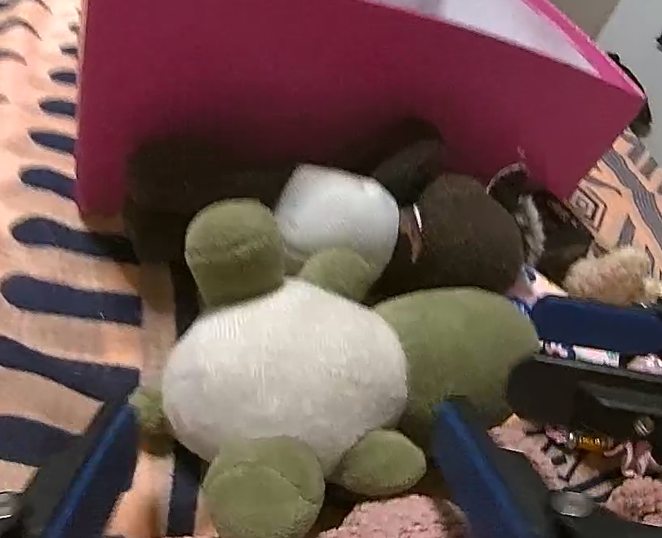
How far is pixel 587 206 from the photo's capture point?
0.350m

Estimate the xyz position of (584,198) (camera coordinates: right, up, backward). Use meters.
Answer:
(0.198, 0.054, -0.354)

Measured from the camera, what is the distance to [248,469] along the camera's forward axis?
0.103m

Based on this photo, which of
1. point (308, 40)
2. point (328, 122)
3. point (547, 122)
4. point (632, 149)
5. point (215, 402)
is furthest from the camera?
point (632, 149)

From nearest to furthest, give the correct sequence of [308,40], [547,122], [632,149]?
[308,40] < [547,122] < [632,149]

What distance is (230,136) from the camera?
0.587ft

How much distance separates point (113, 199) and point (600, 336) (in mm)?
195

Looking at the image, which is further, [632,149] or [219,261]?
[632,149]

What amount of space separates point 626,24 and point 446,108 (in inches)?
74.17

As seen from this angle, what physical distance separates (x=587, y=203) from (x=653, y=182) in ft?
0.608

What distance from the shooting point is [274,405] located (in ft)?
0.389

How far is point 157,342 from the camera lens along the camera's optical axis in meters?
0.164

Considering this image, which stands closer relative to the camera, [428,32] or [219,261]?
[219,261]

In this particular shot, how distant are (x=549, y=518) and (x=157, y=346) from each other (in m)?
0.134

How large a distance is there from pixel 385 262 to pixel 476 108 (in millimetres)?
87

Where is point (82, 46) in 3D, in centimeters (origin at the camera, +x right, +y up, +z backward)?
(-7.8, 7.2, -13.5)

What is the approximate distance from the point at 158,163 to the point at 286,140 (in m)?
0.055

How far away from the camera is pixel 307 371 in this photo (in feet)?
0.401

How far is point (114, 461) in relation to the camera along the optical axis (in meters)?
0.092

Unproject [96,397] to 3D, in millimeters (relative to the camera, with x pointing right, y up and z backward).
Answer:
(-73, -41, -143)

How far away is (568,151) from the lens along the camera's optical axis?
0.855 feet

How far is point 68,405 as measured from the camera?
13.6cm

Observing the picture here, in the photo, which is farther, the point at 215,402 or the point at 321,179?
the point at 321,179
